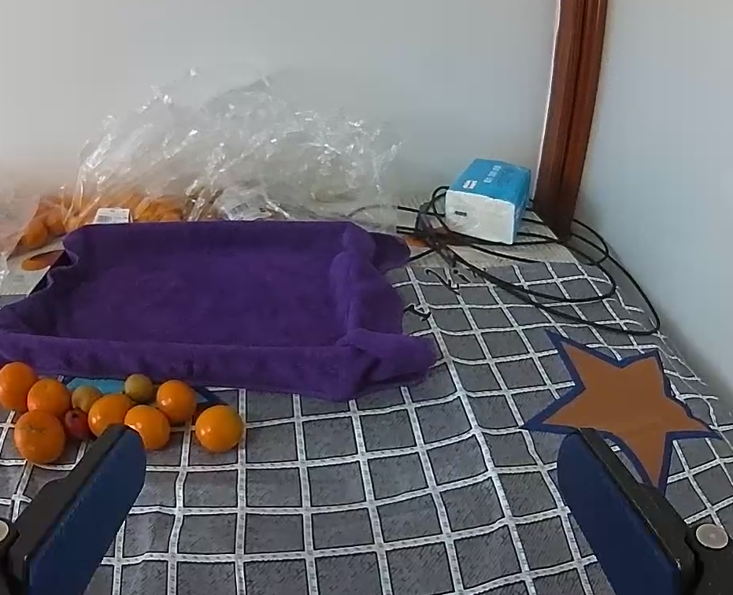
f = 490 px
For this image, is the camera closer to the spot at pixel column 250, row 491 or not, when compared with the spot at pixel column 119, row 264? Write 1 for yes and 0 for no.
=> 1
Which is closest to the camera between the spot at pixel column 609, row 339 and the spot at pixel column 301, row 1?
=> the spot at pixel column 609, row 339
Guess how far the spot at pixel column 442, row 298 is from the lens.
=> roughly 0.474m
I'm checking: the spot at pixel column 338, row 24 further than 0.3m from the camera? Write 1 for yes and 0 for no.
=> 1
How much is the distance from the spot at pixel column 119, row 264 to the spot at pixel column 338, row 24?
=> roughly 0.405m
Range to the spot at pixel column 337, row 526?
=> roughly 0.281m
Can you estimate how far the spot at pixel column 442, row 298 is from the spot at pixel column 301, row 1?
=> roughly 0.414m
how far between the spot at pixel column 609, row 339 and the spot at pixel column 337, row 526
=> roughly 0.319m
